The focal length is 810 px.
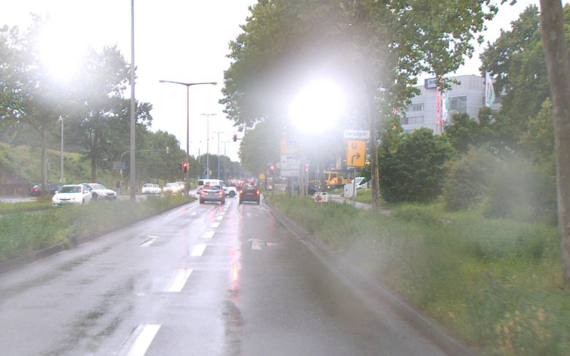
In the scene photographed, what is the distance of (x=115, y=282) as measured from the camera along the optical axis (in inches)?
487

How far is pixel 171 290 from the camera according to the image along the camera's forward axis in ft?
37.9

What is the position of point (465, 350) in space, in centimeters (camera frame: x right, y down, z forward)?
(166, 152, 752)

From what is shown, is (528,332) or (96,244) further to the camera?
(96,244)

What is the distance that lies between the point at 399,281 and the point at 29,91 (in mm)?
45013

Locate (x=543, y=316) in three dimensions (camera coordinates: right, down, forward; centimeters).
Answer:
(194, 100, 614)

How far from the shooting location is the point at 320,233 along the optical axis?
22893mm

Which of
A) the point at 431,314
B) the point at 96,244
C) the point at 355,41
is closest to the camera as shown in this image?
the point at 431,314

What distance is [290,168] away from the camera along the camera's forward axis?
2601 inches

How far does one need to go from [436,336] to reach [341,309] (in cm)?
1473

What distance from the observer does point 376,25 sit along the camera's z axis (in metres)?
21.4

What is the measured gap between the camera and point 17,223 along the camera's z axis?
16167mm

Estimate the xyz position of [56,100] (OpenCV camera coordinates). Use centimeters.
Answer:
(-1487, -481, 5239)

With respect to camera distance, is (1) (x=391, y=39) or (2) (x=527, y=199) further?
(2) (x=527, y=199)

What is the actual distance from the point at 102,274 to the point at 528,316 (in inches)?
337

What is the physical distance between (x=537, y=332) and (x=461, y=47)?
18.0 metres

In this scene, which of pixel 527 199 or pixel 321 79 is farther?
pixel 527 199

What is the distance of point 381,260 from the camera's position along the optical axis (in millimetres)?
12535

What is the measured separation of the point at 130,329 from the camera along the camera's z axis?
27.8 feet

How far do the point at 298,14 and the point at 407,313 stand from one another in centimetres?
1635

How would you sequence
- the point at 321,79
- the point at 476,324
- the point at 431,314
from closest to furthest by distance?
the point at 476,324 → the point at 431,314 → the point at 321,79

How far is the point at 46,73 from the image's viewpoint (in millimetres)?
52643

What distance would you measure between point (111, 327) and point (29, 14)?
168 feet
